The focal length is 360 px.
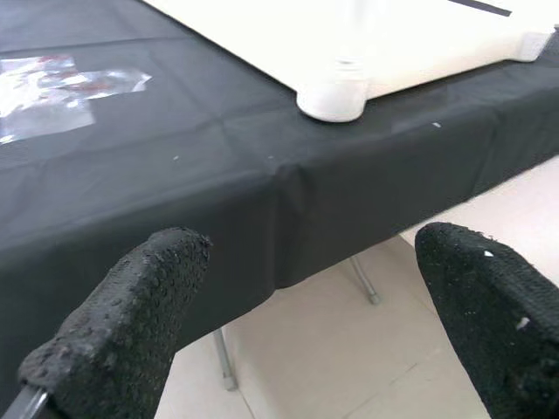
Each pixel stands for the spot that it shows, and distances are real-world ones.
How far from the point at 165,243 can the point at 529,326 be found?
74 mm

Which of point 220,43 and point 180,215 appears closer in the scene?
point 180,215

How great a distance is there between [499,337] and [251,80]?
0.972ft

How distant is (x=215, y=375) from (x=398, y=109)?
28.70 inches

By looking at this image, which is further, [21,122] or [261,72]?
[261,72]

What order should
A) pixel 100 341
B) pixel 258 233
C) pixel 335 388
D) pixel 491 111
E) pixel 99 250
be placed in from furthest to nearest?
pixel 335 388
pixel 491 111
pixel 258 233
pixel 99 250
pixel 100 341

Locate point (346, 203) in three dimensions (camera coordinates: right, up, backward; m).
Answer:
(0.044, 0.005, -0.254)

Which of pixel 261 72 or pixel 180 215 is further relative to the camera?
pixel 261 72

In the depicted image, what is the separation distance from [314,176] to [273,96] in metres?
0.106

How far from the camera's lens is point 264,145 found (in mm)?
242

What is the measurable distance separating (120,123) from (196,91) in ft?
0.242

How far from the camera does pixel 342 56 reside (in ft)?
0.824

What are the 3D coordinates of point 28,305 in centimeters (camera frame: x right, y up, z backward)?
(-11.9, -4.4, -16.5)

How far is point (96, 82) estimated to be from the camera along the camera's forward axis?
0.290 metres

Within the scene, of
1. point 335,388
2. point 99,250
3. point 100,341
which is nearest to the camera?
point 100,341

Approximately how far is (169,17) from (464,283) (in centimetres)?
48.4

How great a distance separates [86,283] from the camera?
0.174m

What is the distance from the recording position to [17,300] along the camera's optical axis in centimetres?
16.1

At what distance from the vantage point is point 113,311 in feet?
0.199

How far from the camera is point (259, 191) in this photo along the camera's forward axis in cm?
21.0

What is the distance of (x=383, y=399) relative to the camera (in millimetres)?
796

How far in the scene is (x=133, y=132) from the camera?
0.784 feet

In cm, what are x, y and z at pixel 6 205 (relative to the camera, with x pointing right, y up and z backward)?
(-14.0, 0.3, -17.8)
